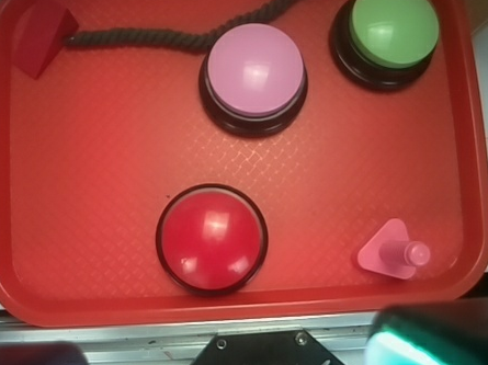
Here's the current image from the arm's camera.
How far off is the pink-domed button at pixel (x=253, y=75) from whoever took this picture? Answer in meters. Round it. 0.26 m.
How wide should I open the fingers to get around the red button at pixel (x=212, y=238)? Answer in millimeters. 79 mm.
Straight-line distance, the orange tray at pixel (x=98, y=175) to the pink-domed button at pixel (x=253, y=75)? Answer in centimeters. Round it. 14 cm.
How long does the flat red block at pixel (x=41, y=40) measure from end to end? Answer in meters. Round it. 0.06 m.
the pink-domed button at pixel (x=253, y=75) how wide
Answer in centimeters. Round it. 7 cm.
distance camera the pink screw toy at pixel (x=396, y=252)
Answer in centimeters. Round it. 26 cm.
